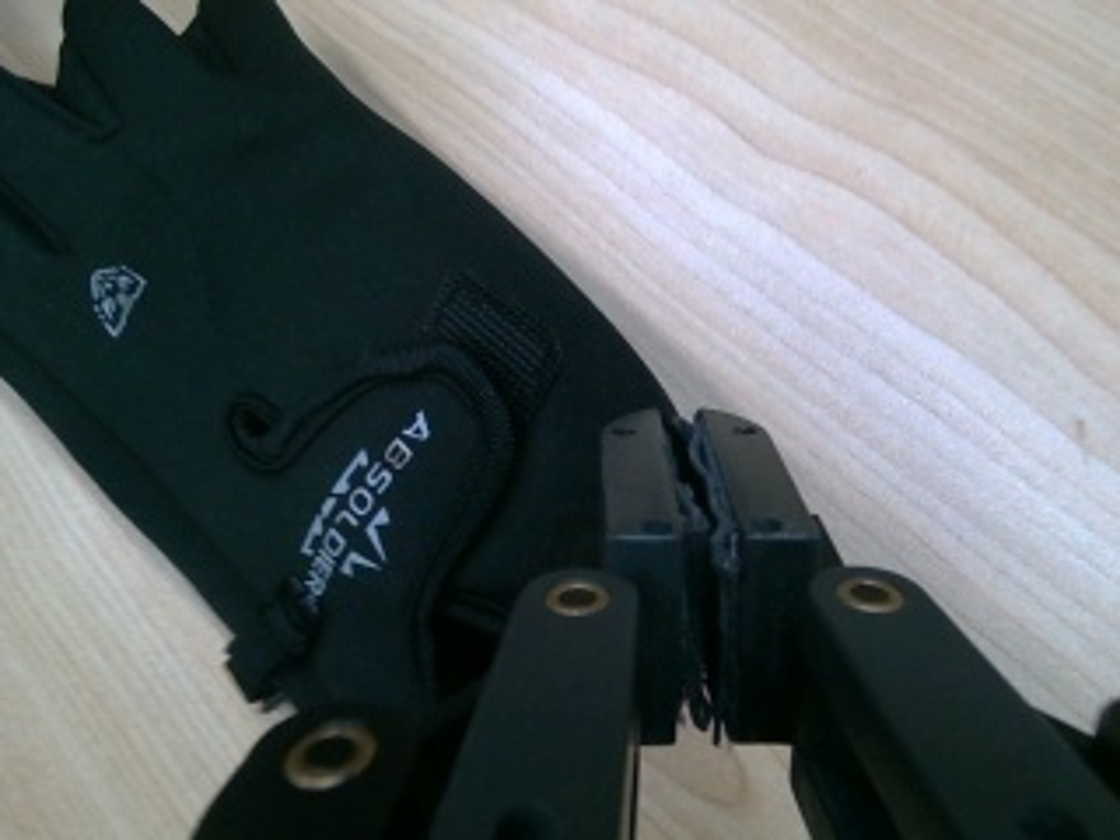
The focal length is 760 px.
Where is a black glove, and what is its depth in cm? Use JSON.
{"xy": [309, 358], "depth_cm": 16.4}
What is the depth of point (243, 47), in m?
0.193
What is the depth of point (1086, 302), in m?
0.168
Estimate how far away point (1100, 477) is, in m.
0.157
